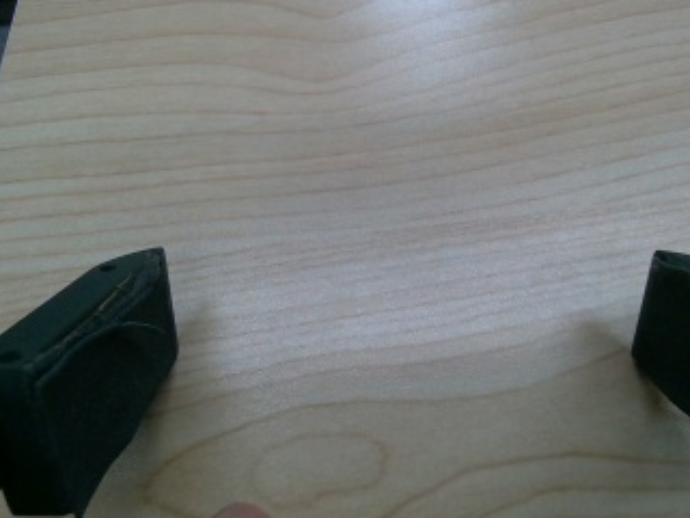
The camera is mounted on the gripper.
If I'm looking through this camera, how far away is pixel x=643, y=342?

88 millimetres

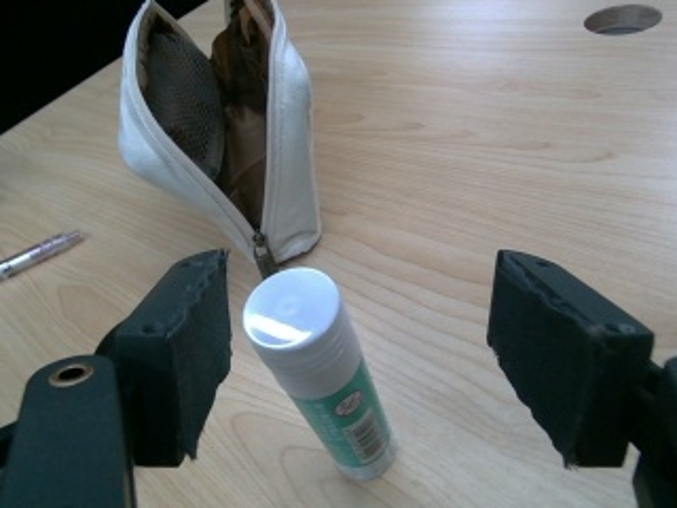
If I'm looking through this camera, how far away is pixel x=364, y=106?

357 millimetres

